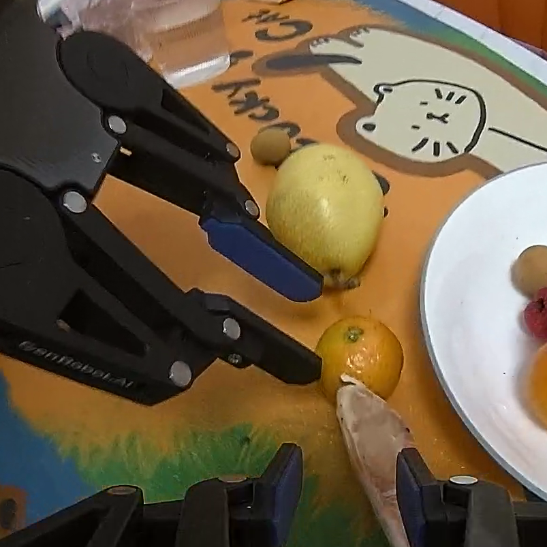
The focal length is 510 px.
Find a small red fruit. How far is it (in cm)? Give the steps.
Position in the image: (541, 308)
Edges: (537, 338), (546, 287)
Apparent span = sqrt((546 - 537)**2 + (338 - 287)**2) = 52 px
Real span ~ 2.4 cm
Distance from the camera = focal length * real span / apparent span = 510 * 2.4 / 52 = 23.5 cm
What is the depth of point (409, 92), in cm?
39.1
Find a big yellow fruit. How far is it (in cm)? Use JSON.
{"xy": [325, 204], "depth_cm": 23.9}
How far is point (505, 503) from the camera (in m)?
0.090
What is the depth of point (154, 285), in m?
0.138
